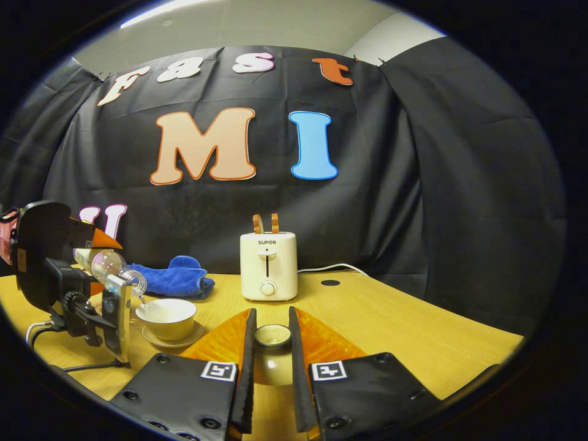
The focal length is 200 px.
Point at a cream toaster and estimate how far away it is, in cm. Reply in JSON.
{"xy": [269, 266], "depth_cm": 40.5}
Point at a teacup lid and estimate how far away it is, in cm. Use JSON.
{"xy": [273, 335], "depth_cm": 11.2}
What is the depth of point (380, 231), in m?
0.615
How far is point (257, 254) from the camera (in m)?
0.408
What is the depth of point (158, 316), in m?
0.213
